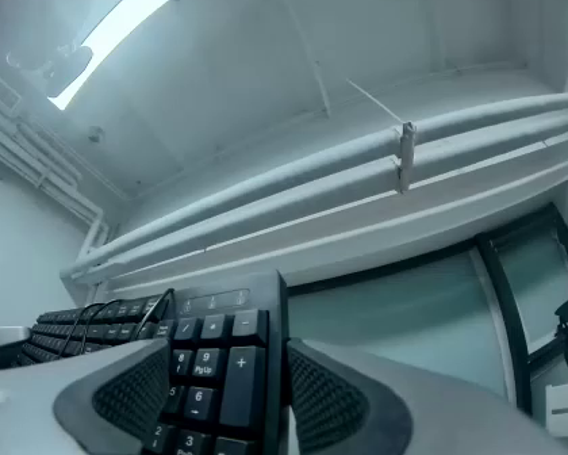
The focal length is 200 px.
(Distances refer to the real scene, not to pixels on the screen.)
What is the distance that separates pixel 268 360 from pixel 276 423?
3.2 cm

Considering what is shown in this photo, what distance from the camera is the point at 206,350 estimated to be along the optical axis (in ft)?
0.30

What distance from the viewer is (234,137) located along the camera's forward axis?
0.87 metres

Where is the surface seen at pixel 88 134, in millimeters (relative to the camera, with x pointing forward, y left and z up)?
(618, 860, 455)

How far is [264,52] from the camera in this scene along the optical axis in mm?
636

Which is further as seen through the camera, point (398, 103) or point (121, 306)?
point (398, 103)

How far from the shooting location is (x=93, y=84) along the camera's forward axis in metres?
0.47

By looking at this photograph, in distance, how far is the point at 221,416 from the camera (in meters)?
0.07

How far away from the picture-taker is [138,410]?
54 millimetres

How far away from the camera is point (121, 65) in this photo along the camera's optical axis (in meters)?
0.48

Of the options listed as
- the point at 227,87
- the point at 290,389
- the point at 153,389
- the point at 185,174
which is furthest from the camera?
the point at 185,174

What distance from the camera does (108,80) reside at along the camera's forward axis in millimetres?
494

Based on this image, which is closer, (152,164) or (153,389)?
(153,389)

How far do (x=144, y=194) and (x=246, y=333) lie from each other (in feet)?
3.85

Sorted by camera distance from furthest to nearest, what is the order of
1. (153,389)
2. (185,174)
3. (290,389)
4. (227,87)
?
1. (185,174)
2. (227,87)
3. (290,389)
4. (153,389)

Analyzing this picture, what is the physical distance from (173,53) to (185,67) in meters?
0.07

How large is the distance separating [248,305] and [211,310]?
2.3 centimetres

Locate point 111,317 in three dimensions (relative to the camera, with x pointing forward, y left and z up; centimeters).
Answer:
(10.7, 12.4, -6.8)

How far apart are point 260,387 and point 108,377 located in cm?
7.0

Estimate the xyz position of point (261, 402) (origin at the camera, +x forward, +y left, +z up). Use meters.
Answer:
(0.081, 0.006, -0.085)

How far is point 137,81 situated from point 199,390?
91.5cm

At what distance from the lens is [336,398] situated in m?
0.07

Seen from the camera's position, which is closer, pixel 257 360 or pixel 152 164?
pixel 257 360
